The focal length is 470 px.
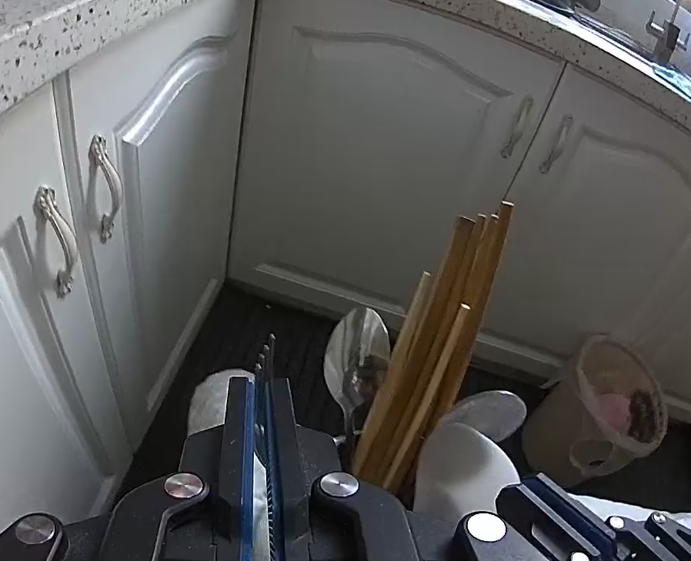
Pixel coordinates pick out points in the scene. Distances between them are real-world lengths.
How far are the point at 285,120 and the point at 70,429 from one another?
0.56 metres

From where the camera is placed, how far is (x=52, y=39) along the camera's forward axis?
7.88 inches

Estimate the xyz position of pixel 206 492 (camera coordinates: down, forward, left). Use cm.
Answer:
(3.8, 7.5, 2.3)

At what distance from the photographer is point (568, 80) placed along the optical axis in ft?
1.96

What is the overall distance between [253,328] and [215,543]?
0.95m

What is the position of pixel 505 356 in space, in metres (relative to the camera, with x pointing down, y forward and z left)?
(0.167, 1.016, -0.363)

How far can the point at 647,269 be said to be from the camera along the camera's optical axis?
790 mm

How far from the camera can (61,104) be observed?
260mm

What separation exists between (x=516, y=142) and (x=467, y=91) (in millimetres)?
114

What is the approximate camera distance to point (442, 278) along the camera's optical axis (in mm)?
204

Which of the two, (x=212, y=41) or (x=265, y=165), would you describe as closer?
(x=212, y=41)

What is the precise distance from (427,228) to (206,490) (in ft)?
2.60

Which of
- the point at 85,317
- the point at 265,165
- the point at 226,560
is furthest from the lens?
the point at 265,165

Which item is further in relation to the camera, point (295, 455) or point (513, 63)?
point (513, 63)

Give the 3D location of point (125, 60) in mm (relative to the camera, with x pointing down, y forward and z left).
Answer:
(-179, 320, 168)

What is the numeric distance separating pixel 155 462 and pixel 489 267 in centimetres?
71.1

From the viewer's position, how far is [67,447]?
42.2 centimetres

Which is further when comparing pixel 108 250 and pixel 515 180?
pixel 515 180

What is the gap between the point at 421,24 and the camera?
589 millimetres

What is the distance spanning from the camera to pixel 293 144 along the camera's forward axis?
764mm

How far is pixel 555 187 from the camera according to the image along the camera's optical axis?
0.73 metres

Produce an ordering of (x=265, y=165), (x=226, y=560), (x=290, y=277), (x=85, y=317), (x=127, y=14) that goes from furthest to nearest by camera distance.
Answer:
1. (x=290, y=277)
2. (x=265, y=165)
3. (x=85, y=317)
4. (x=127, y=14)
5. (x=226, y=560)

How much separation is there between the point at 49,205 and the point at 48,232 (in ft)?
0.08
